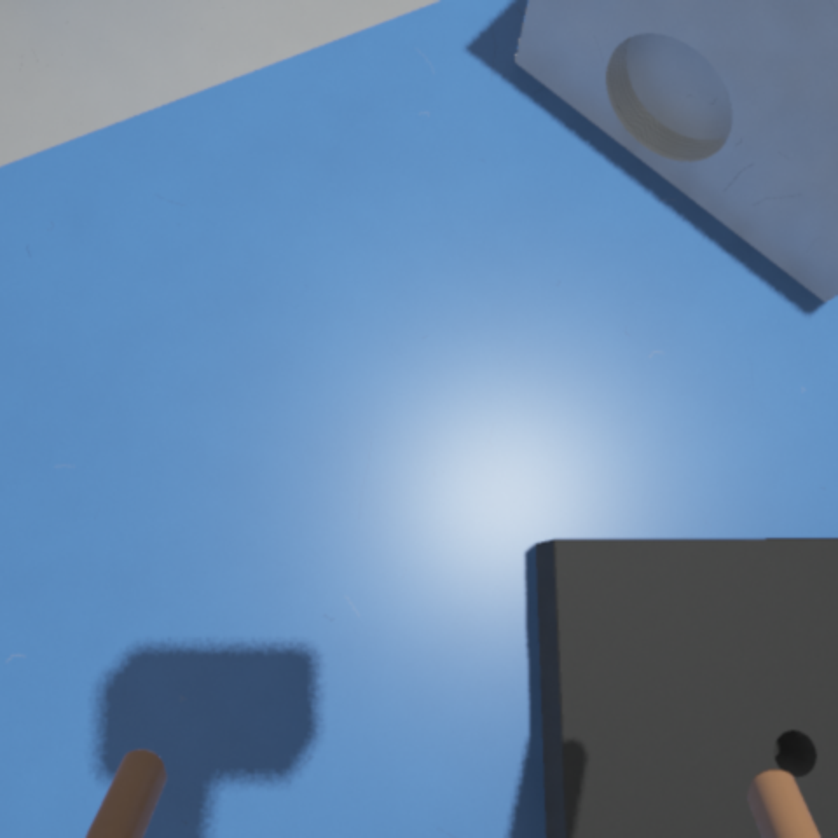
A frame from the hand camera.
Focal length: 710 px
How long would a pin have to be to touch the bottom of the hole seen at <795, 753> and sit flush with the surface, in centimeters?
1.8 cm
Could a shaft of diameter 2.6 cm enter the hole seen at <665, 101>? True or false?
true
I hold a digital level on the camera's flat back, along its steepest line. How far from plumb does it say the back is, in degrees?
78°
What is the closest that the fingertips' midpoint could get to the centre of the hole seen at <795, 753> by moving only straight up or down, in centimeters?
10.1 cm
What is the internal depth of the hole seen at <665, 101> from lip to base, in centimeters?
1.2 cm
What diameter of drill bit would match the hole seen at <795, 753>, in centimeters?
1.2 cm
